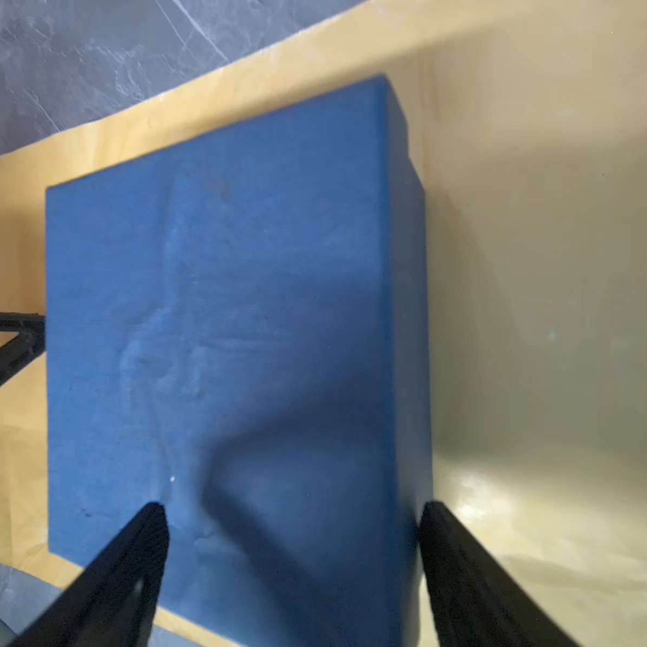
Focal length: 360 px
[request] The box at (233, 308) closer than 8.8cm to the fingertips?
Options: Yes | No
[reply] Yes
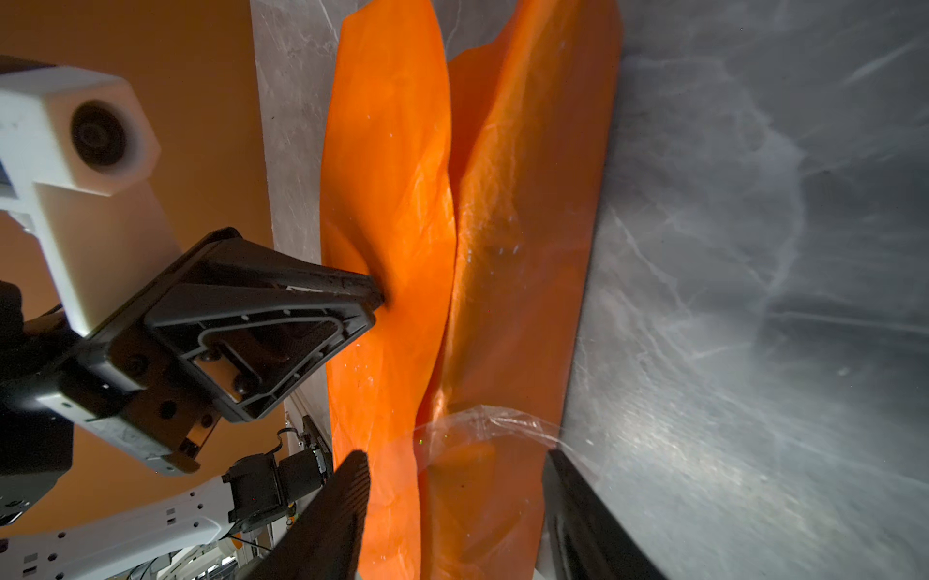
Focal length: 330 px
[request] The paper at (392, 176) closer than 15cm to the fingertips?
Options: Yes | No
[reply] Yes
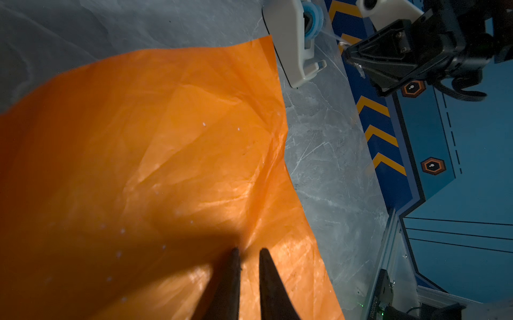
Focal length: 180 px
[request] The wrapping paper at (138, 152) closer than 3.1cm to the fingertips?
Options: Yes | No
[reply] No
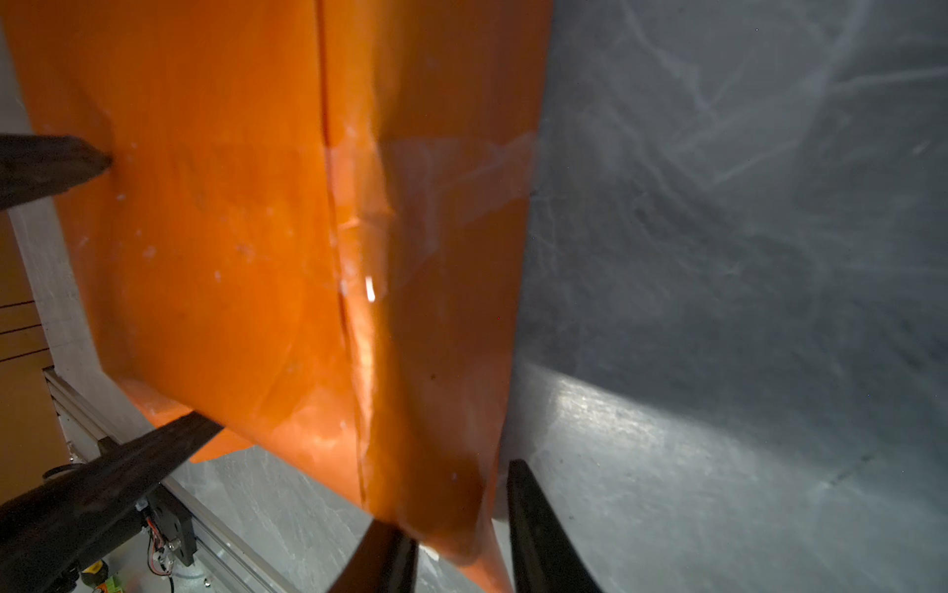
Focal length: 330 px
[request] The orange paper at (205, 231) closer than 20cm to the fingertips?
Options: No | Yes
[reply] Yes
